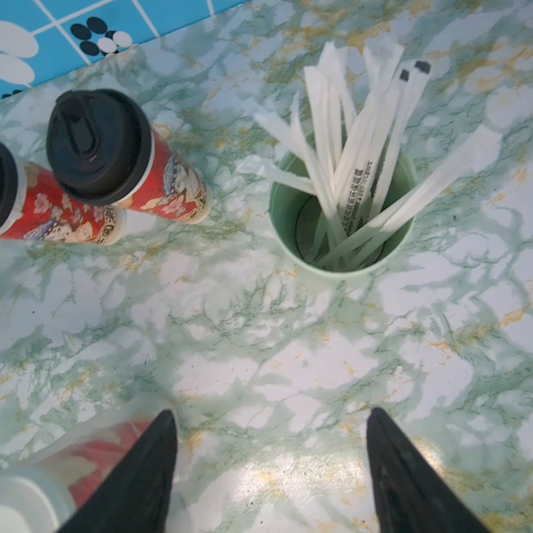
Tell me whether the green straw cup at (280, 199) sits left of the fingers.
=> No.
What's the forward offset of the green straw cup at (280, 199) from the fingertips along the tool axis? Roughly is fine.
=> About 18cm.
